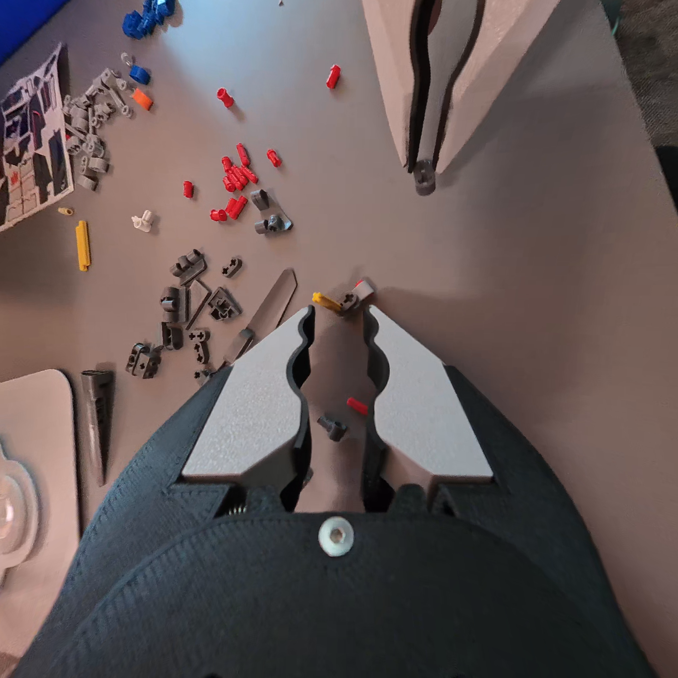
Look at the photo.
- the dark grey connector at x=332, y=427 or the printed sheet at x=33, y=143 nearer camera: dark grey connector
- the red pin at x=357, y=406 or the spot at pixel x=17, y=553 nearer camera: red pin at x=357, y=406
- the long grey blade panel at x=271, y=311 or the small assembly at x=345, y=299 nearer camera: small assembly
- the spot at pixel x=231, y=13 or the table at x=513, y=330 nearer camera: table at x=513, y=330
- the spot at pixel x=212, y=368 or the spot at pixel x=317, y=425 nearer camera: spot at pixel x=317, y=425
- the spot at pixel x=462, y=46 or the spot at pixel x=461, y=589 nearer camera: spot at pixel x=461, y=589
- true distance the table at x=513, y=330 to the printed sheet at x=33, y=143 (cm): 44
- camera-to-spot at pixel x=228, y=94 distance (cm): 20
